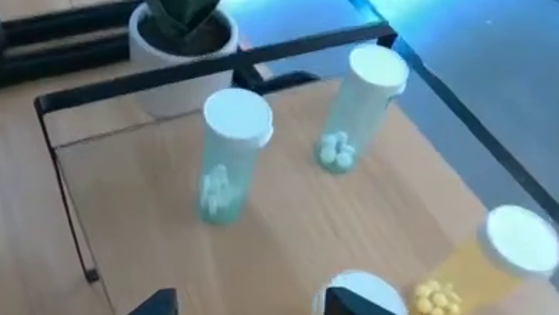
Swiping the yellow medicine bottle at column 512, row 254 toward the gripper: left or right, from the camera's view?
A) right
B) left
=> B
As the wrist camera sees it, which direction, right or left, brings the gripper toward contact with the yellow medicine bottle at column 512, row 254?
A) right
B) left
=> A
